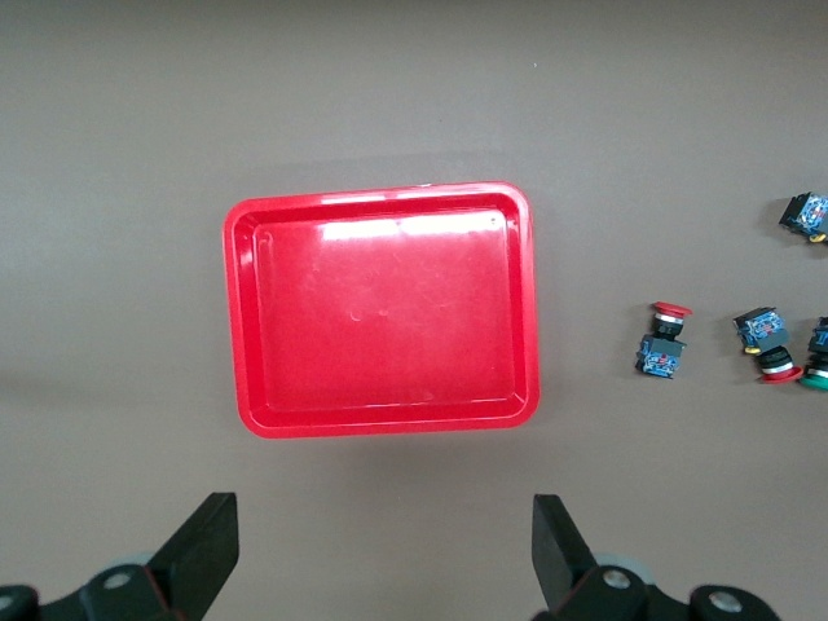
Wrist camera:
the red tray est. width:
32.9 centimeters
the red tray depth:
56.9 centimeters
